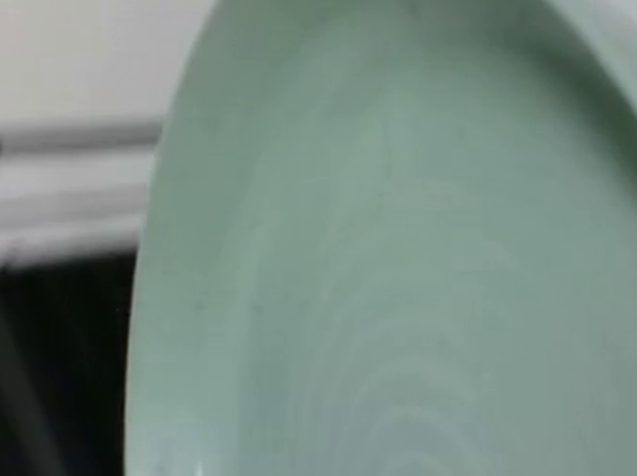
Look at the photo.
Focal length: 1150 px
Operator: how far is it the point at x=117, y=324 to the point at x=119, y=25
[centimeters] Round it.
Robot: 23
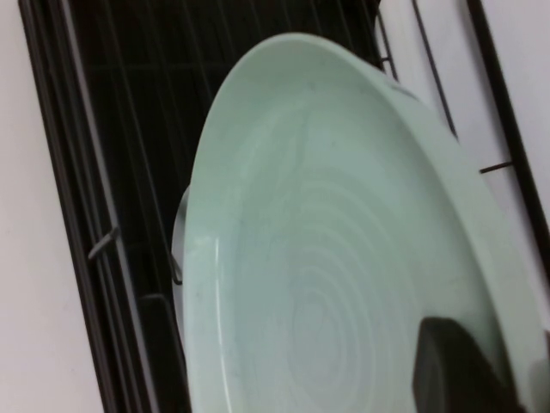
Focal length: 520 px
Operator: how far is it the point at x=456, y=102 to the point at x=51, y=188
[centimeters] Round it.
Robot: 33
